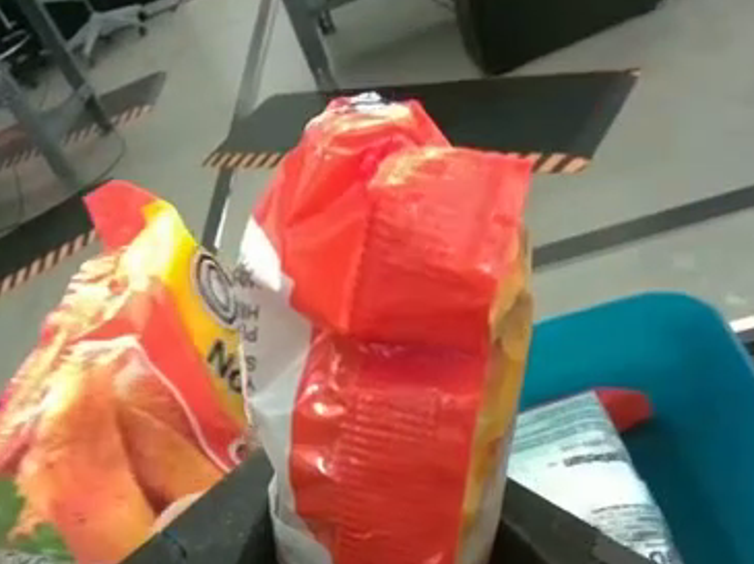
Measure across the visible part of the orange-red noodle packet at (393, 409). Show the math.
Physical span ≈ 2.9 cm
Edge pixels: (250, 409), (515, 409)
Apparent span = 515 − 250 = 265 px
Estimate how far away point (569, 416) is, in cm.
21.8
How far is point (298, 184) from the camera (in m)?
0.072
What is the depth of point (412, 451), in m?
0.065
